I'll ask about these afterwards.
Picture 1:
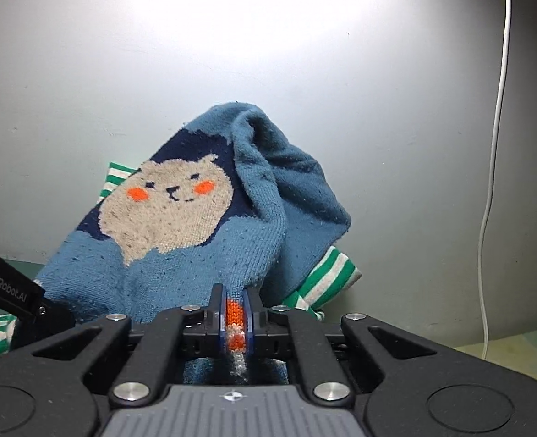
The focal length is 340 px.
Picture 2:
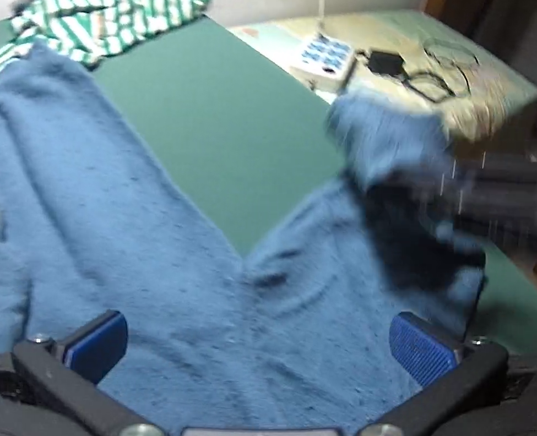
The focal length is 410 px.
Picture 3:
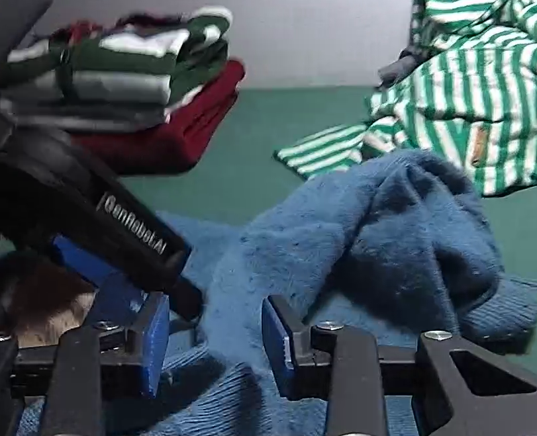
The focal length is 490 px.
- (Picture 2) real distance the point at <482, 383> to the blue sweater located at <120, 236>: 232 mm
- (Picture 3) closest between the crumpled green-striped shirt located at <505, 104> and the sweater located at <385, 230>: the sweater
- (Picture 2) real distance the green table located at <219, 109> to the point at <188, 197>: 118 mm
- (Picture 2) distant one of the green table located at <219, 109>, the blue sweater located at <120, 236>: the green table
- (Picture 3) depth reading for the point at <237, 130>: 543 mm
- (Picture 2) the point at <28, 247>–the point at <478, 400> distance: 263 mm
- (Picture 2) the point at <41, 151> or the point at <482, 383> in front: the point at <482, 383>
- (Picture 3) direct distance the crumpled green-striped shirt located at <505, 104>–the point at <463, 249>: 239 mm
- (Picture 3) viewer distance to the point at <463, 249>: 240 mm
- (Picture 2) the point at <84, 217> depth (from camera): 257 mm
